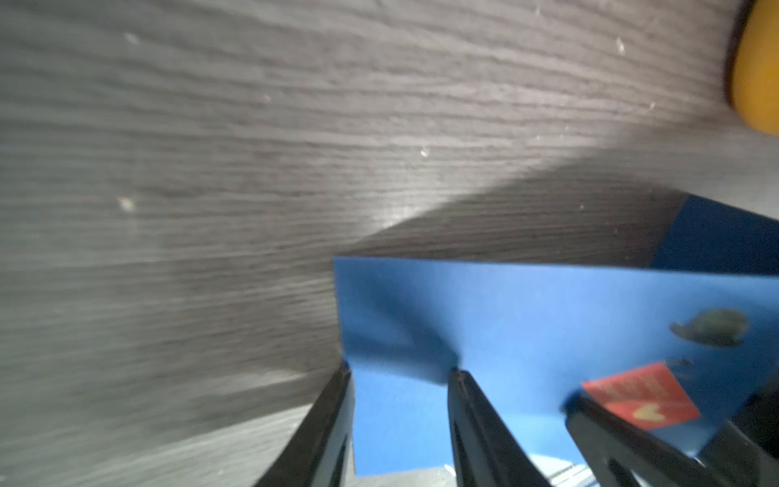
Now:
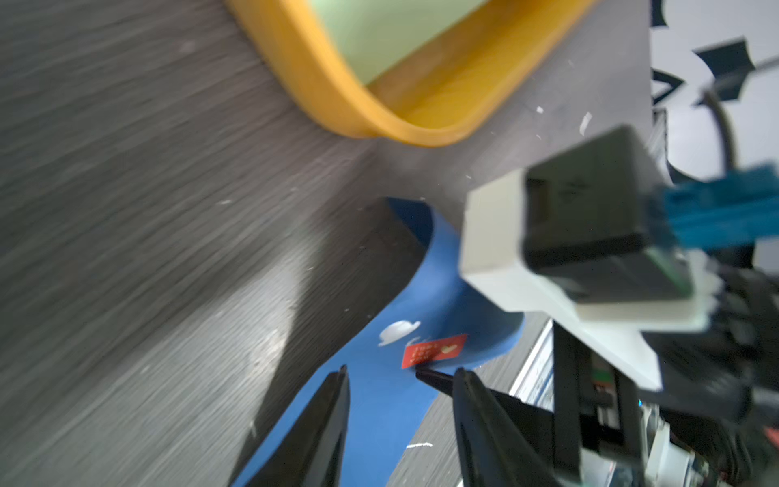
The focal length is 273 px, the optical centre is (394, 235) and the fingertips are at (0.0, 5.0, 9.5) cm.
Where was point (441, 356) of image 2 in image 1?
[625, 416]
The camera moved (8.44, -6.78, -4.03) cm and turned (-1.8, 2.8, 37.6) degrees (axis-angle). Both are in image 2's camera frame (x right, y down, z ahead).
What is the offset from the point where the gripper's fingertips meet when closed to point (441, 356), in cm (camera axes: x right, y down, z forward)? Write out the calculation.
Match in image 1: (625, 416)
Lens distortion: small
With the camera's turn undone = (625, 416) rotated by (1.8, -2.8, -37.6) degrees = (657, 234)
Shift in x = 657 - 441 = 216 px
Pixels from centre = 657 - 394 = 263 px
Depth = (focal length * move right - pixels from centre * move ahead) / shift = (273 * 8.44 - 263 * (-4.03)) / 216 = (2304.12 - (-1059.89)) / 216 = 3364.01 / 216 = 15.6 cm
Right of the camera ≈ 2.7 cm
Down from the camera ≈ 6.5 cm
Offset = (right, down, depth) - fingertips = (2.7, 6.5, 15.6) - (0.0, 5.0, 9.5) = (2.7, 1.5, 6.1) cm
Between the fingers? no
